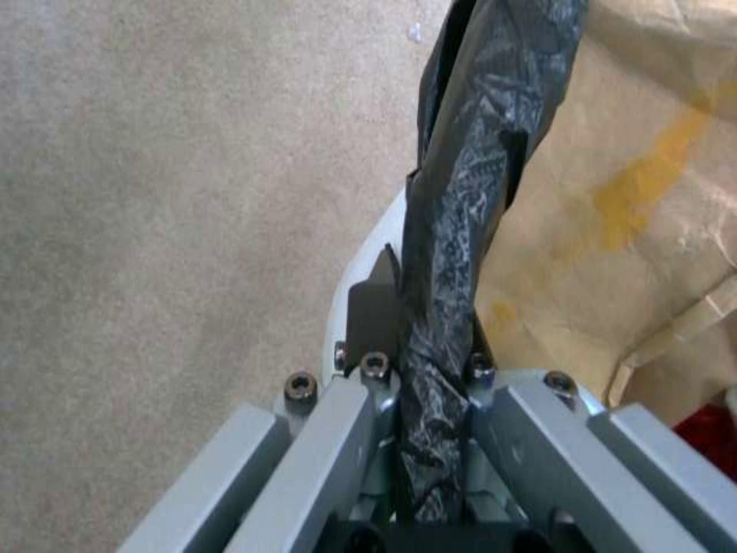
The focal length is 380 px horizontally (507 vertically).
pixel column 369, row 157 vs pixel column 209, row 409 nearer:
pixel column 209, row 409
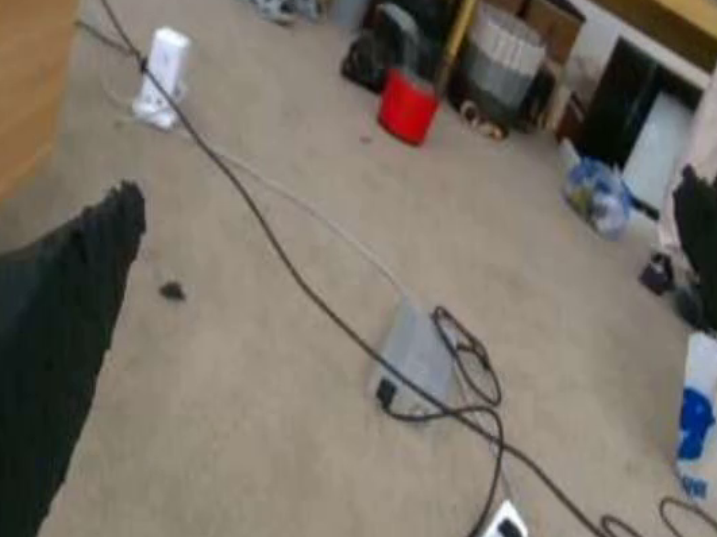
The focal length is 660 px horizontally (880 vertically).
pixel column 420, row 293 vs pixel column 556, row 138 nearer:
pixel column 420, row 293
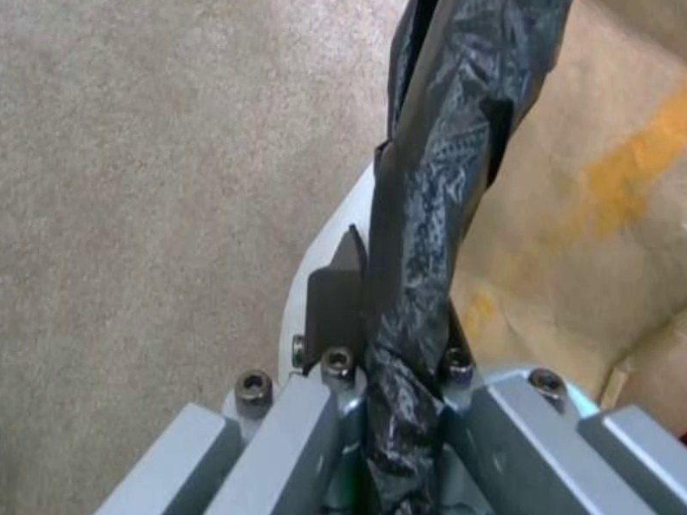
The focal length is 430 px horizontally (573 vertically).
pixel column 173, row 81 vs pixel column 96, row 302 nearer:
pixel column 96, row 302
